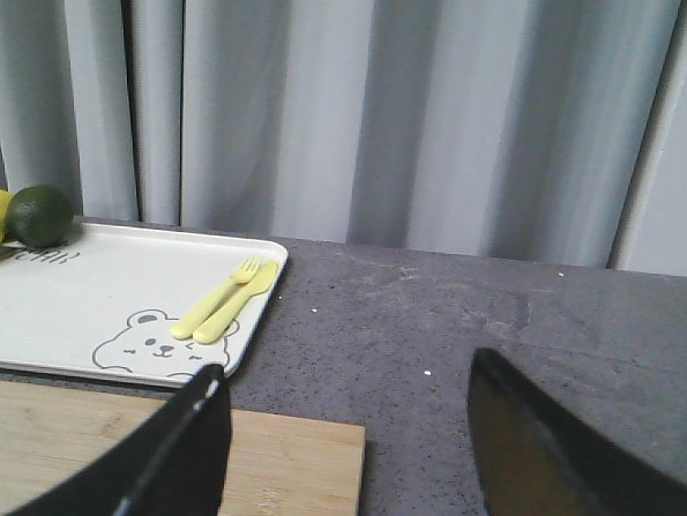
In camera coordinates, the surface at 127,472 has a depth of 76 millimetres.
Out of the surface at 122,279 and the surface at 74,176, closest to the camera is the surface at 122,279.
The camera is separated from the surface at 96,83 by 666 millimetres.
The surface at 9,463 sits 362 millimetres from the camera.
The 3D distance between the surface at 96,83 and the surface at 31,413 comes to 416 millimetres.
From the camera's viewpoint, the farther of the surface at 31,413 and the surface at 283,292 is the surface at 283,292.
